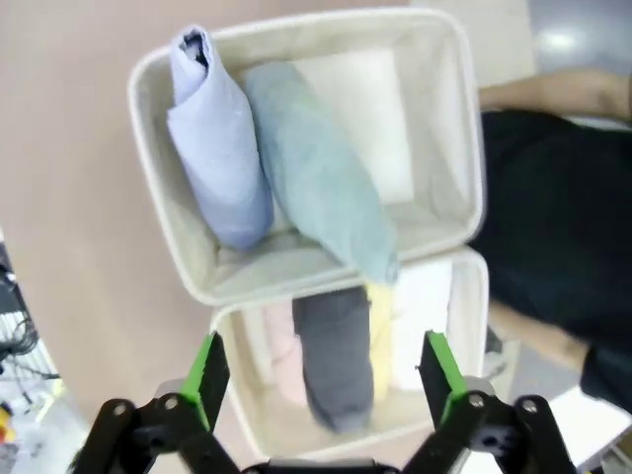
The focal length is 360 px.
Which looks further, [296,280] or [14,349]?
[14,349]

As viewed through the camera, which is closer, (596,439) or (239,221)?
(239,221)

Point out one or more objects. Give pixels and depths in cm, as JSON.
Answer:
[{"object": "pink roll", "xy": [280, 356], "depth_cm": 41.9}, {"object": "yellow roll", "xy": [379, 326], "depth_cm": 41.2}]

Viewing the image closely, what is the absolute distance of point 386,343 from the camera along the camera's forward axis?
42.8cm

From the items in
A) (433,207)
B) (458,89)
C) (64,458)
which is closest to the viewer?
(458,89)

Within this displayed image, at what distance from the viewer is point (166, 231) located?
0.896ft

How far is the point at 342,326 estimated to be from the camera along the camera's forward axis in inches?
13.34

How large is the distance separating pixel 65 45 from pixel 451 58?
0.436m

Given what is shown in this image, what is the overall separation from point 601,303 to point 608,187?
0.130 metres

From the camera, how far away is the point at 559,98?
396 millimetres

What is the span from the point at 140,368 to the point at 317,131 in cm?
41.3

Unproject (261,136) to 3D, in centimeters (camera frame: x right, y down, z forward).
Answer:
(-5.5, -10.6, 33.9)

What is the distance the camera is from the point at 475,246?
1.647 ft

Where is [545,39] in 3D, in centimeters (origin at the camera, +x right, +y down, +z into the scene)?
(108.7, -97.8, 125.4)

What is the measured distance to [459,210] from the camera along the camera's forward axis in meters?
0.346

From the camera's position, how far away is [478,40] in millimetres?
1210

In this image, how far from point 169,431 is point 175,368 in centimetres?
43.9

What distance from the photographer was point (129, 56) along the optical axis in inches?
13.20
